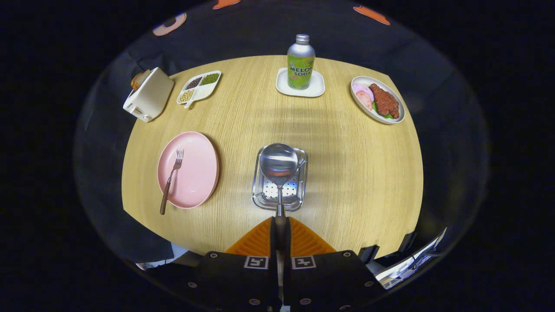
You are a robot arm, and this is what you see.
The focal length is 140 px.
the wooden table located at (360, 173) depth from viewpoint = 28.6 cm
depth margin the green soda bottle located at (301, 63) over the spoon located at (278, 163) = 7.5 cm
distance from camera to the pink plate located at (195, 173) = 30.2 cm
camera-to-fork located at (177, 164) distance = 30.6 cm
distance the spoon located at (278, 163) to the wooden table located at (360, 173) = 22.7 cm
direct distance the green soda bottle located at (301, 63)–the fork located at (177, 164) = 41.0 cm
straight-line distance the pink plate located at (195, 173) to the point at (370, 203) = 42.3 cm
